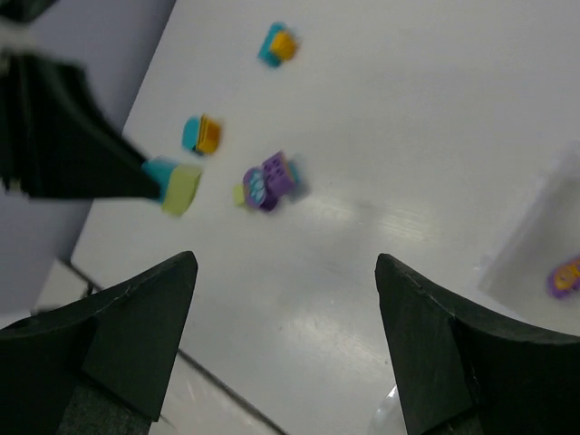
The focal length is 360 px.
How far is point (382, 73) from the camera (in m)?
0.486
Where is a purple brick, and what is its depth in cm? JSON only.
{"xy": [281, 181], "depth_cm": 48.7}
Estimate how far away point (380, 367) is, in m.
0.402
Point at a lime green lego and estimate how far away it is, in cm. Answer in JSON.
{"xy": [186, 176], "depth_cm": 28.1}
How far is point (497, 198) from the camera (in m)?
0.380
